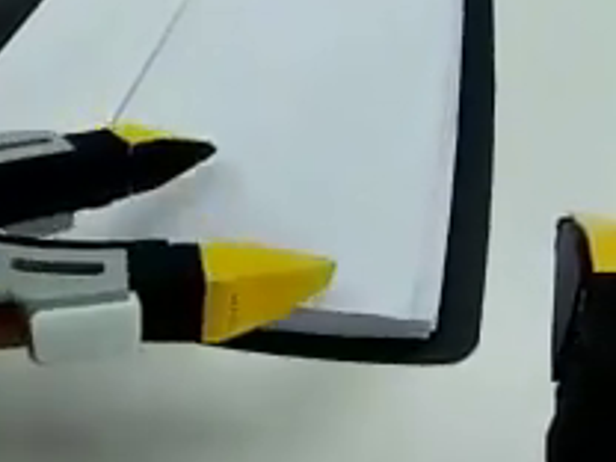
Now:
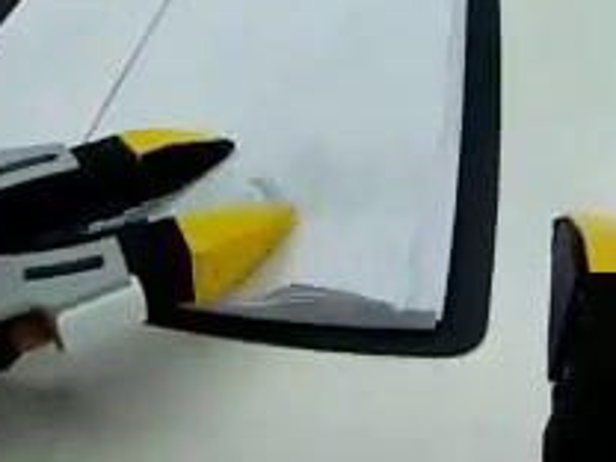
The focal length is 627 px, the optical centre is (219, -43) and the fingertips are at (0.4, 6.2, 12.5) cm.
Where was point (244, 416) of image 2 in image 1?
[244, 424]
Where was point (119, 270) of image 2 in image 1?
[120, 283]
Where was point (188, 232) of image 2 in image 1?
[207, 261]
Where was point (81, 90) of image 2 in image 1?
[84, 111]
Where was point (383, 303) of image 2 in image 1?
[379, 315]
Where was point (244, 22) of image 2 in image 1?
[245, 47]
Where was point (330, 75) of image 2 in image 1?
[329, 99]
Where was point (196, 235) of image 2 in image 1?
[215, 265]
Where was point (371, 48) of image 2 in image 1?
[369, 74]
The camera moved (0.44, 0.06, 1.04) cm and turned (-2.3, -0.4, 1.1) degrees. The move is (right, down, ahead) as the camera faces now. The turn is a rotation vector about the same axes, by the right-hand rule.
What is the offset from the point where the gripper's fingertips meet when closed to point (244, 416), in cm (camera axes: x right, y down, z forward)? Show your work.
Match in image 1: (244, 424)
Lens distortion: too large to triangulate
Estimated depth ≈ 16.7 cm
Right of the camera ≈ 0.8 cm
Down from the camera ≈ 15.2 cm
Offset = (right, down, depth) − fingertips = (0.8, 15.2, 16.7) − (0.4, 6.2, 12.5) = (0.4, 9.0, 4.2) cm
Would the fingertips close on that exact spot? no
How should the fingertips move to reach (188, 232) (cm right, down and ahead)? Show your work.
Match in image 1: (207, 261)
Lens distortion: too large to triangulate
Estimated depth ≈ 19.9 cm
Right of the camera ≈ -1.1 cm
Down from the camera ≈ 9.4 cm
Offset = (right, down, depth) − fingertips = (-1.1, 9.4, 19.9) − (0.4, 6.2, 12.5) = (-1.5, 3.2, 7.4) cm
Would the fingertips close on that exact spot? no
